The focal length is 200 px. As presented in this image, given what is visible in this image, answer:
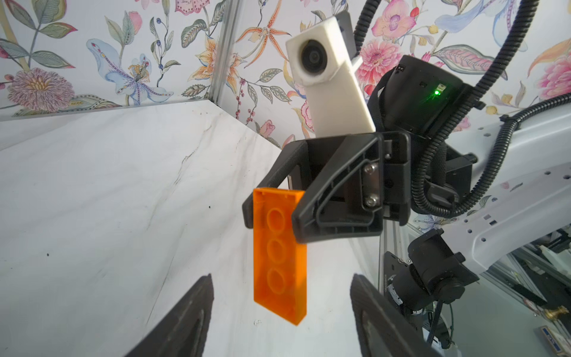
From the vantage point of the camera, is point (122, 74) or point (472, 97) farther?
point (122, 74)

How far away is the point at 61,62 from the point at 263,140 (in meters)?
0.480

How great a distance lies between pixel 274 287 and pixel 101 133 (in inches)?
19.73

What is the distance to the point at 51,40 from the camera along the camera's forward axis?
371mm

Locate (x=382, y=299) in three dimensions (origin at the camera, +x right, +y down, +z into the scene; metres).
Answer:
(0.037, 0.044, 0.075)

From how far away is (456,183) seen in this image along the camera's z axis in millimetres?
208

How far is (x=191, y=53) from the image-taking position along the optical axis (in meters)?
0.637

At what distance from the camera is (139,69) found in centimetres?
52.6

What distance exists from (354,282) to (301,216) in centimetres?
4.1

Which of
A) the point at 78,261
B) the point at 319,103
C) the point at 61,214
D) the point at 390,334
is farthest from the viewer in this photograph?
the point at 61,214

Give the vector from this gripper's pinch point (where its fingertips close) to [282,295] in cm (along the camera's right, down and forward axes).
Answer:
(0.0, 0.5, 0.3)

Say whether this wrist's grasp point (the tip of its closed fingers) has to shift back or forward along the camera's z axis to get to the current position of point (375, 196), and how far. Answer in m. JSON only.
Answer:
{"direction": "forward", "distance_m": 0.029}

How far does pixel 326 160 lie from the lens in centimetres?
15.2

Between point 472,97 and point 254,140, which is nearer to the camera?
point 472,97

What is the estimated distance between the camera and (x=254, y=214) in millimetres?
109

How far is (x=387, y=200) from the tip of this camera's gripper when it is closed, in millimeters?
94

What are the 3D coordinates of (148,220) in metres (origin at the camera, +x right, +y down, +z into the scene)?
(-0.214, 0.069, 0.318)

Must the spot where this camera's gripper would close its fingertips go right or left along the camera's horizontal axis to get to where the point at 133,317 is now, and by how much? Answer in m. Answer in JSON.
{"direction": "left", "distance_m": 0.170}

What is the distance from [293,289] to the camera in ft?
0.316

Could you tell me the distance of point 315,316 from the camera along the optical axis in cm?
31.2

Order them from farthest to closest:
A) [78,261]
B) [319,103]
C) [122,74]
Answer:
[122,74], [78,261], [319,103]

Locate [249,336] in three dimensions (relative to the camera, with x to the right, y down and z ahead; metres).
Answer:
(-0.044, 0.196, 0.257)

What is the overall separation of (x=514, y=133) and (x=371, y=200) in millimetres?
210

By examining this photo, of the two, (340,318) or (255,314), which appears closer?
(255,314)

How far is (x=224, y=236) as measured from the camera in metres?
0.352

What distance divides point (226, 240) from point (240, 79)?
0.597m

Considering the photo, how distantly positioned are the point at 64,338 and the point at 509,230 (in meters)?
0.545
